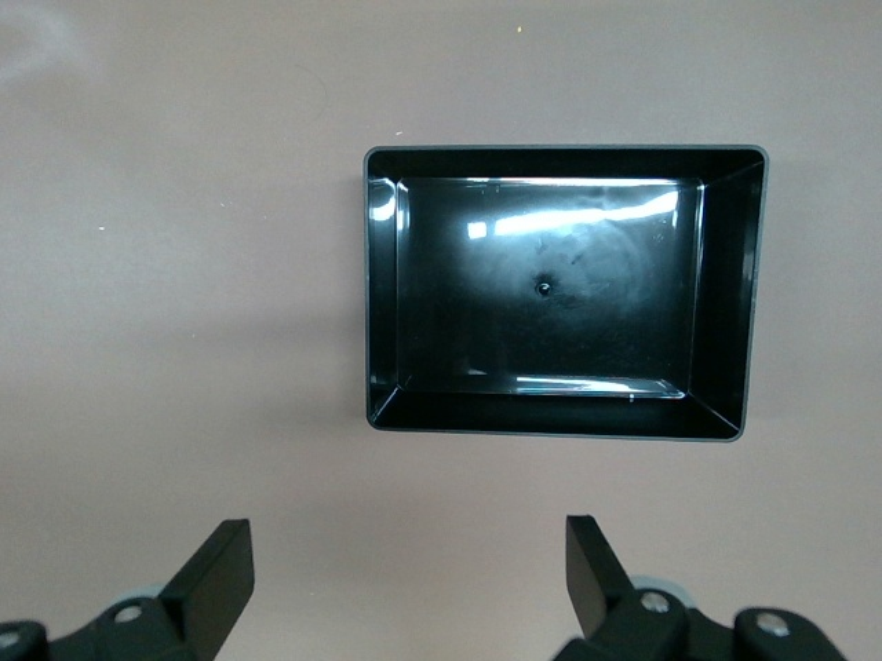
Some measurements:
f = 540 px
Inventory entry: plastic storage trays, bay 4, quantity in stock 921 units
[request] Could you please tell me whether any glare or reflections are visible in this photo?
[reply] Yes, bright reflections of light show on the shiny inside of the tray.
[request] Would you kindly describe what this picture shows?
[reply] An empty, shiny black rectangular tray sits on a plain pale surface, with two dark gripper fingers visible at the bottom edge of the view.
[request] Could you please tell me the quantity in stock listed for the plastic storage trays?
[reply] 921 units
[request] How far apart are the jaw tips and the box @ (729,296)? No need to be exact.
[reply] The gap between the jaw tips and the box @ (729,296) is about 42 cm.
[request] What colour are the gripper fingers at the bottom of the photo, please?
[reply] Black
